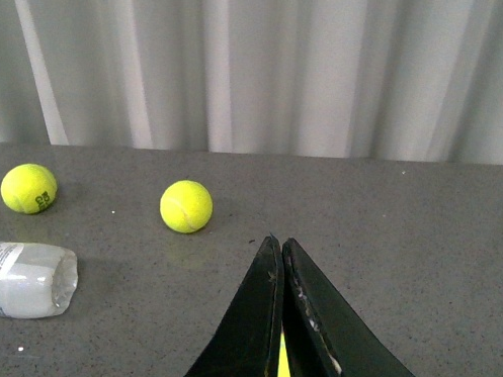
Please tell me the depth of the ball seen at column 187, row 203 as seen from the camera. Answer in a sentence.

The depth of the ball seen at column 187, row 203 is 50.2 cm.

Ignore everything else; how wide is the ball seen at column 187, row 203? Answer in a sentence.

The breadth of the ball seen at column 187, row 203 is about 6.6 cm.

